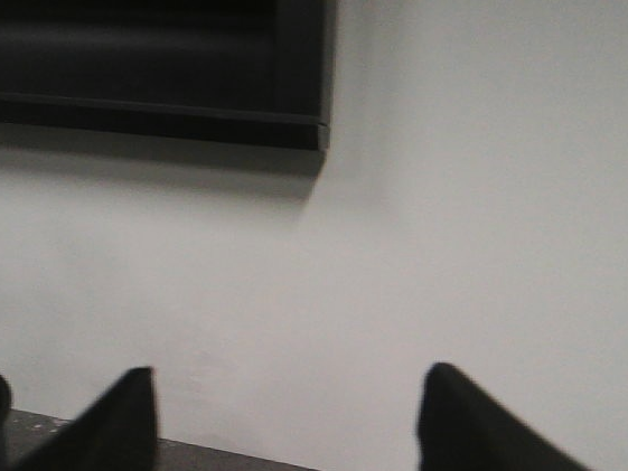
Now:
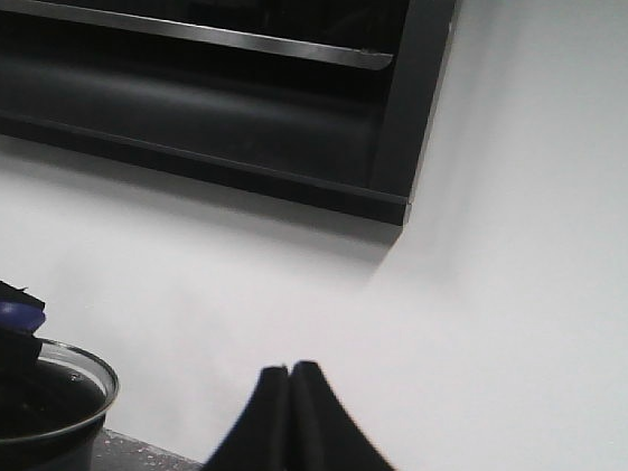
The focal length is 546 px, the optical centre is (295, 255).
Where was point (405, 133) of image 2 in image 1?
[305, 43]
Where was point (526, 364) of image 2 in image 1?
[471, 280]
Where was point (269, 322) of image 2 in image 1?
[200, 278]
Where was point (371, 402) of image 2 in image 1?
[318, 345]
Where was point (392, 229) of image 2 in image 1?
[311, 158]
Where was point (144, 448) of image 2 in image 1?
hidden
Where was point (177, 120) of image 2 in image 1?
[57, 66]
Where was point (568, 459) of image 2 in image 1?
[524, 371]
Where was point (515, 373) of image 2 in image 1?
[460, 291]
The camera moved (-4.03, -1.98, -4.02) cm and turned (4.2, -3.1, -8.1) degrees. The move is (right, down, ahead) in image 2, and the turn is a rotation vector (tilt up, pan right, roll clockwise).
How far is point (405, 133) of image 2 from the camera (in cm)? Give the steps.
Match in image 1: (305, 43)
Lens distortion: small
Without the rotation = (305, 43) rotated by (-4.2, 3.1, 8.1) degrees = (360, 93)
Parallax in x = 360 − 405 = -45 px
Pixels from centre = 360 − 295 = 65 px
Depth = (focal length × move right − pixels from centre × move ahead) ÷ parallax = (546 × (-4.03) − 65 × (-4.02)) ÷ (-45) = (-2200.38 − (-261.3)) ÷ (-45) = -1939.08 ÷ (-45) = 43.1 cm
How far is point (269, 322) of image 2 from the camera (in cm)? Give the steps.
Match in image 1: (200, 278)
Lens distortion: small
Without the rotation = (200, 278) rotated by (-4.2, 3.1, 8.1) degrees = (225, 306)
Parallax in x = 225 − 269 = -44 px
Pixels from centre = 225 − 295 = -70 px
Depth = (focal length × move right − pixels from centre × move ahead) ÷ parallax = (546 × (-4.03) − (-70) × (-4.02)) ÷ (-44) = (-2200.38 − 281.4) ÷ (-44) = -2481.78 ÷ (-44) = 56.4 cm
